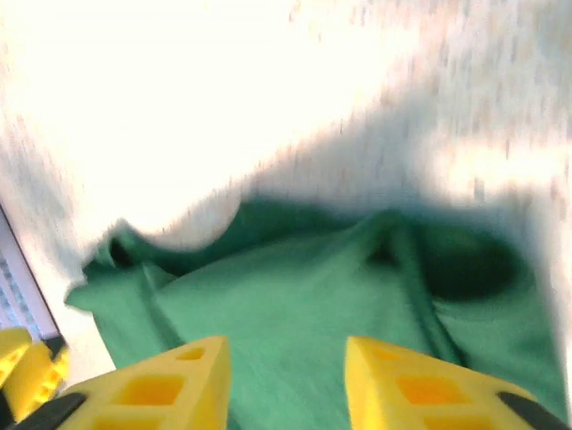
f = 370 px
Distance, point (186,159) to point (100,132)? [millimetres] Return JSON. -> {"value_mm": 85}
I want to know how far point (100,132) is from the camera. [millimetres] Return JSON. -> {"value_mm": 240}
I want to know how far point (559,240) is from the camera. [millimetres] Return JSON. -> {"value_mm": 109}
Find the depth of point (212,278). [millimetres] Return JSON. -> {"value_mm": 179}
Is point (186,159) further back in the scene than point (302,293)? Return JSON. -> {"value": true}
